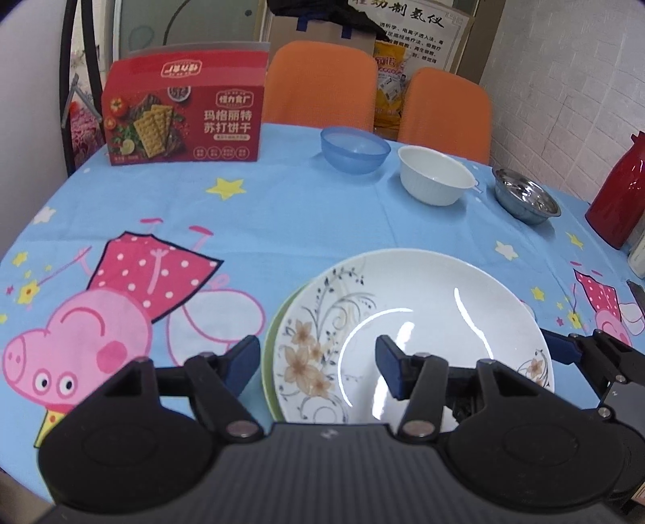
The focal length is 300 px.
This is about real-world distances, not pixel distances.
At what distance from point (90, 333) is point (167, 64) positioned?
12.87 inches

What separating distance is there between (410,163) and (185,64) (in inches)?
13.38

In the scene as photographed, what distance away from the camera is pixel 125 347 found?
17.1 centimetres

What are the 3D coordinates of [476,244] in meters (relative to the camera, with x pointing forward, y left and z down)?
(0.341, -0.176, -0.029)

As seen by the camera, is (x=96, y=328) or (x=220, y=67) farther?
(x=220, y=67)

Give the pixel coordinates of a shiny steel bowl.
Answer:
[526,199]

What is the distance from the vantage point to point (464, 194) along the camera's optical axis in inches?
16.95

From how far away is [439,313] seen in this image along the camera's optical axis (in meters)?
0.208

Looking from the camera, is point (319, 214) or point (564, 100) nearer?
point (319, 214)

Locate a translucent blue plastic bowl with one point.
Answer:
(355,149)

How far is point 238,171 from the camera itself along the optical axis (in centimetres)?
35.6

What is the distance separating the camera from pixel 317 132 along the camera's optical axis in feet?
1.601

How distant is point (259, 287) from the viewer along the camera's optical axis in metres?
0.234

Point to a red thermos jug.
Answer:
[616,194]

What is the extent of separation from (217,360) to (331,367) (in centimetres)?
8.4

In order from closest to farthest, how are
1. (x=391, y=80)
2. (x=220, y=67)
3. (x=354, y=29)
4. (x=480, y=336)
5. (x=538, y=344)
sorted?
(x=538, y=344) → (x=480, y=336) → (x=220, y=67) → (x=354, y=29) → (x=391, y=80)

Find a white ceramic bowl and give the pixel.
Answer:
(435, 175)

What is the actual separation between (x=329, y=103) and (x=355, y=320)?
82.0 centimetres

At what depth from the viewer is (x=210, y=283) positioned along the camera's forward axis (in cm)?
22.6

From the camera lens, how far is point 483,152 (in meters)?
0.948

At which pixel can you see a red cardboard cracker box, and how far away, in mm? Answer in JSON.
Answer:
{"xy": [183, 117], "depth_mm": 309}

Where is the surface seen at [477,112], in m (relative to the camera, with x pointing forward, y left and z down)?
(0.886, -0.518, -0.559)
